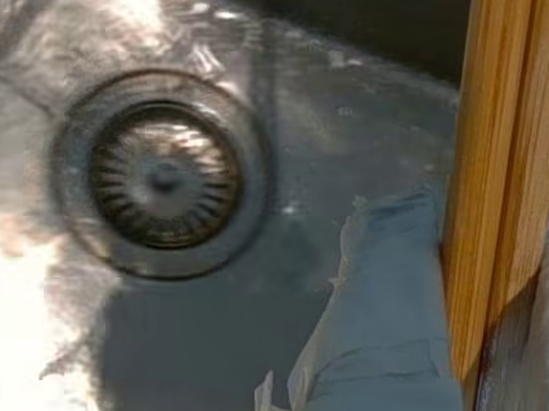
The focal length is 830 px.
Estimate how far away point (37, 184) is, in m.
0.449
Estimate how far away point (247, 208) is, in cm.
48.9
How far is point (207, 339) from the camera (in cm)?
46.9
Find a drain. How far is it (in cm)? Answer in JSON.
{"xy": [162, 156], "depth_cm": 47.6}
